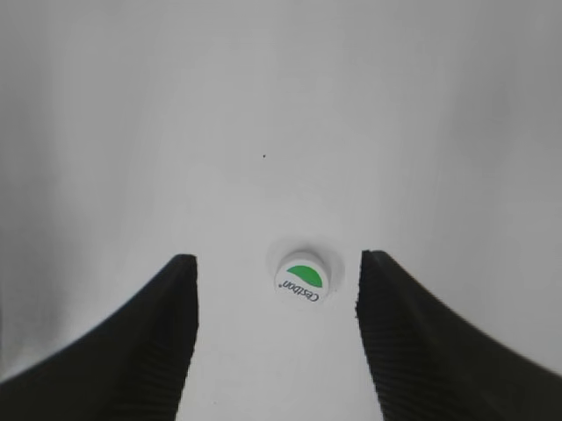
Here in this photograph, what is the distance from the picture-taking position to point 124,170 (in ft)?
0.834

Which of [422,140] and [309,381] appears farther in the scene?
[309,381]

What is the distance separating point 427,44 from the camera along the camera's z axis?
0.727ft

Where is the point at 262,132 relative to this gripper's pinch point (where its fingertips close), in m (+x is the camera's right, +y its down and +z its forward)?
(-0.010, -0.060, 0.119)

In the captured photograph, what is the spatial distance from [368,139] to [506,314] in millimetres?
124

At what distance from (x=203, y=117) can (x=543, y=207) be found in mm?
189

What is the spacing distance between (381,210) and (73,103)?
7.35 inches

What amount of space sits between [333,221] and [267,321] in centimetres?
7.4

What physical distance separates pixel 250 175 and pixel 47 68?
13.1cm

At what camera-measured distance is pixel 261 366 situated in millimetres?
265

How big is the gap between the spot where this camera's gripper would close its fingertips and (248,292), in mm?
142

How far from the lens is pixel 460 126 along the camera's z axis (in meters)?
0.227

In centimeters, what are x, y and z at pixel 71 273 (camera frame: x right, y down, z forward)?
(-13.2, 4.9, 27.1)

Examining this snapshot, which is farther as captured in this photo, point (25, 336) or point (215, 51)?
point (25, 336)

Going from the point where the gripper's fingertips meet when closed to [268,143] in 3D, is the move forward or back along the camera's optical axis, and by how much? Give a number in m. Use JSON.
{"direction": "forward", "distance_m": 0.120}

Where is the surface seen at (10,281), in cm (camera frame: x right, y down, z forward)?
(-17.4, 5.5, 27.7)

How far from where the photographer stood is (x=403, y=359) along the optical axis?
8.6 cm

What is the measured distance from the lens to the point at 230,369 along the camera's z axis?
268mm

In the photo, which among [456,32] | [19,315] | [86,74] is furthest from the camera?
[19,315]

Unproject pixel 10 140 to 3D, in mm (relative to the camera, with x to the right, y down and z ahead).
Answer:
(-163, -32, 260)

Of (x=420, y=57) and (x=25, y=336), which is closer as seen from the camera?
(x=420, y=57)

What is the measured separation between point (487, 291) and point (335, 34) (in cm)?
16.2

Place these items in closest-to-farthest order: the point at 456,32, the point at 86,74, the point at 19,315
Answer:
the point at 456,32 → the point at 86,74 → the point at 19,315

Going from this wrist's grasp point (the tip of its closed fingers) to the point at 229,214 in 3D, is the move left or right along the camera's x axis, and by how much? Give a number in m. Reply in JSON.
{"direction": "left", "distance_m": 0.030}

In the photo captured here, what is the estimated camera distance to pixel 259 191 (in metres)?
0.246

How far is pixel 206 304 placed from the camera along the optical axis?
0.263 metres

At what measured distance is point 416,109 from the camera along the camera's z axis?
22.8 cm
